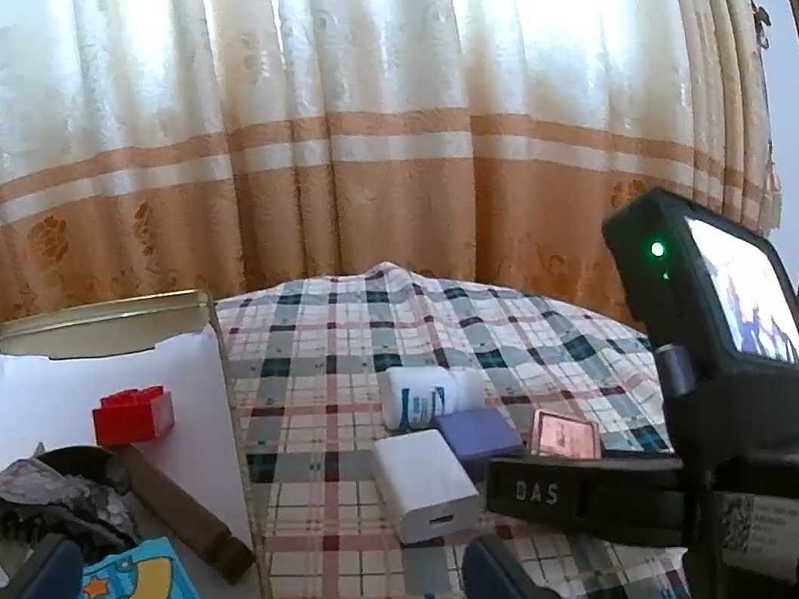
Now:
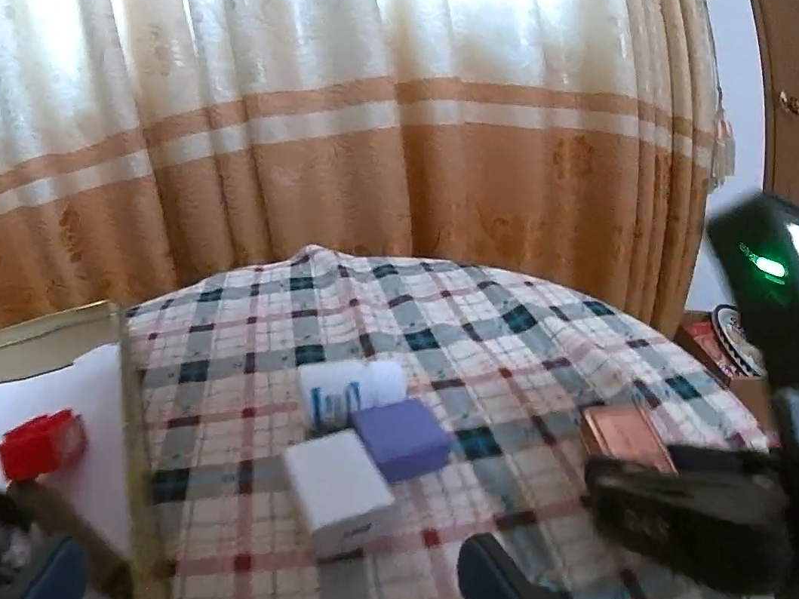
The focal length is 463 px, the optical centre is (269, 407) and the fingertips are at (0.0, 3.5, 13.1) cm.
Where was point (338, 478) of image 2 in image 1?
[426, 470]
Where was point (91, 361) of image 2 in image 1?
[174, 347]
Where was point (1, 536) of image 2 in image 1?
[98, 495]
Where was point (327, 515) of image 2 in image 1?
[416, 502]
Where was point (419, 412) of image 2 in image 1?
[497, 420]
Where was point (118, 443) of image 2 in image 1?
[221, 419]
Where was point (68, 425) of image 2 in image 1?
[162, 399]
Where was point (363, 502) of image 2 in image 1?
[449, 493]
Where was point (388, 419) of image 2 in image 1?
[469, 424]
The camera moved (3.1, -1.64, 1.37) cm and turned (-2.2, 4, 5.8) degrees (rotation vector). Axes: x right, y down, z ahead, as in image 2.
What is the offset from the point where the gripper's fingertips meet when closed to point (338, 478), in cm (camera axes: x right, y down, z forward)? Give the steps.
Same point in image 1: (426, 470)
Lens distortion: too large to triangulate
Depth by eye ~ 19.3 cm
Right of the camera = (x - centre x) * depth / focal length = (338 - 269) * 19.3 / 463 = 2.9 cm
Down from the camera = (y - centre y) * depth / focal length = (478 - 407) * 19.3 / 463 = 3.0 cm
Offset = (right, down, depth) - fingertips = (2.9, 3.0, 19.3) - (0.0, 3.5, 13.1) = (2.9, -0.5, 6.2) cm
Between the fingers? no
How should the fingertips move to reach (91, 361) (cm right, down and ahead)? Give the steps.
Same point in image 1: (174, 347)
Lens distortion: too large to triangulate
Depth by eye ~ 33.0 cm
Right of the camera ~ -13.5 cm
Down from the camera ~ -3.5 cm
Offset = (right, down, depth) - fingertips = (-13.5, -3.5, 33.0) - (0.0, 3.5, 13.1) = (-13.5, -7.0, 19.9) cm
Between the fingers? no
